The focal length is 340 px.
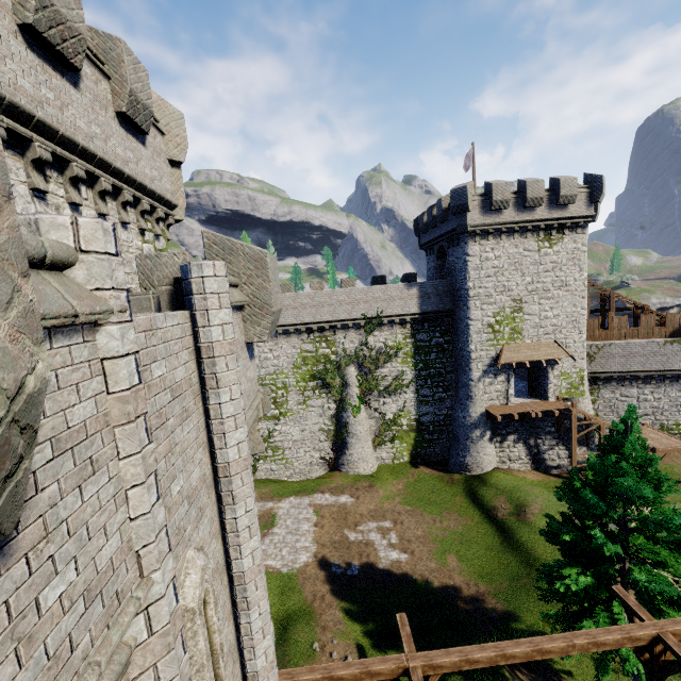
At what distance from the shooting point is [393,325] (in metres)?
29.5

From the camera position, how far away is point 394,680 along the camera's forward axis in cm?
809

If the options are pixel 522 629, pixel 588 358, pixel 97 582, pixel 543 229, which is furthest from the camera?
pixel 588 358

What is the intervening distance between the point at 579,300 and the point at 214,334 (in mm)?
30469

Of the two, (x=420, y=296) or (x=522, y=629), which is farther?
(x=420, y=296)

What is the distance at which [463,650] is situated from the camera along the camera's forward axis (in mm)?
8164

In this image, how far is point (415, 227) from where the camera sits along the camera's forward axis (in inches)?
1390

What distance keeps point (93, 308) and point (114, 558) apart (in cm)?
170

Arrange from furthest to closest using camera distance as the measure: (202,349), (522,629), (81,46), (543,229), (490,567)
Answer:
(543,229)
(490,567)
(522,629)
(81,46)
(202,349)

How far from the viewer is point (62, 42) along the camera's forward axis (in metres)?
6.90

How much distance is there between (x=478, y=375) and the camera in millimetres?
27438

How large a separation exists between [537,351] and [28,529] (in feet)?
100

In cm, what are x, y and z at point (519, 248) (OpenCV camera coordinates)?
(1385, -711, 2630)

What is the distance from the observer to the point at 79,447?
2100mm

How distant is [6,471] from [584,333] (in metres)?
33.6

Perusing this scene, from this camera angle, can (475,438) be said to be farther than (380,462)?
No

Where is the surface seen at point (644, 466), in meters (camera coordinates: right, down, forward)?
(10.09, 4.19, 11.30)

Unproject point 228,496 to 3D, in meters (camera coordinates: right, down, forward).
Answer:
(-1.82, 2.53, 5.54)

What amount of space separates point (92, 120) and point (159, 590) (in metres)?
10.2

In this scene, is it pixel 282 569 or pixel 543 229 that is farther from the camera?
pixel 543 229

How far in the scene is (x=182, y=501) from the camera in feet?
14.4

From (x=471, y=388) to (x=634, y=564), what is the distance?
673 inches

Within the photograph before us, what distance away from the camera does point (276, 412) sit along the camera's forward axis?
30.0m
